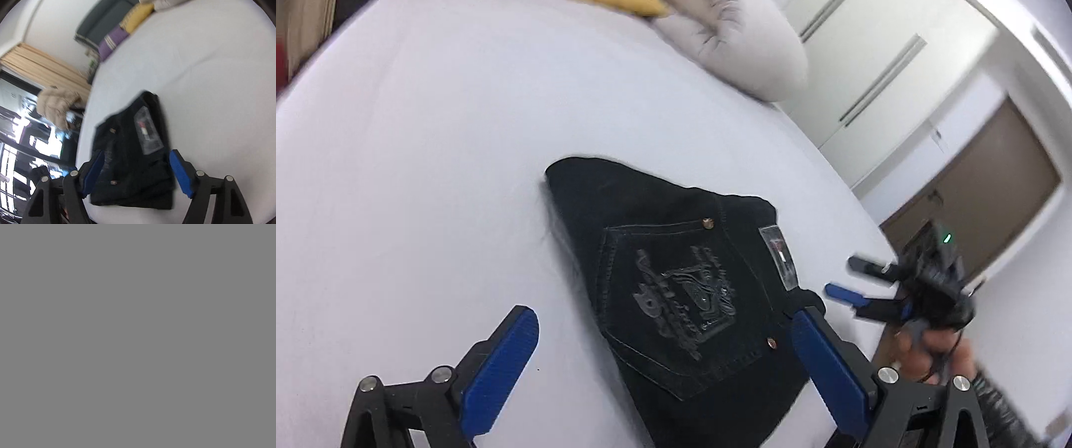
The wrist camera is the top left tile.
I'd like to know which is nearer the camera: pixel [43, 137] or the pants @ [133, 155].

the pants @ [133, 155]

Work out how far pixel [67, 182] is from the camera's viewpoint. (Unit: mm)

~56 millimetres

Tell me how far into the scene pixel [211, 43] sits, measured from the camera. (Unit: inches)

~7.5 inches

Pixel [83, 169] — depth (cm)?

~7.5 centimetres

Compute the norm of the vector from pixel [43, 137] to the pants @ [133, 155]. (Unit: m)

~2.734 metres

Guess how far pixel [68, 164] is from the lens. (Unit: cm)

~109.3 centimetres

